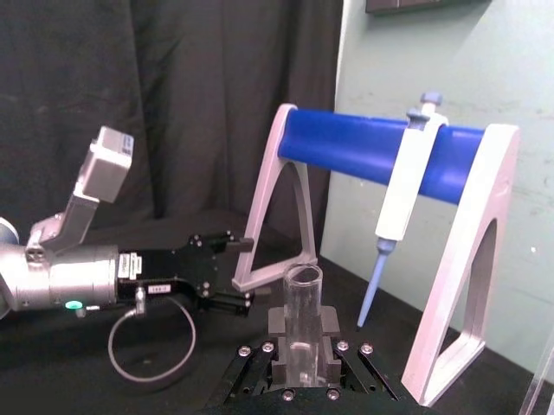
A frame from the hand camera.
Looking at pixel x=198, y=384 and pixel x=367, y=274, the one further back is pixel x=367, y=274.
From where the picture was taken, pixel x=240, y=181 is about 0.89m away.
The range from the camera to pixel x=428, y=220 is 0.79m.
Between pixel x=334, y=185 and pixel x=346, y=134, the one lying at greater depth is pixel x=334, y=185.
Seen from the camera, pixel x=466, y=368 lies at a depth of 0.40m.
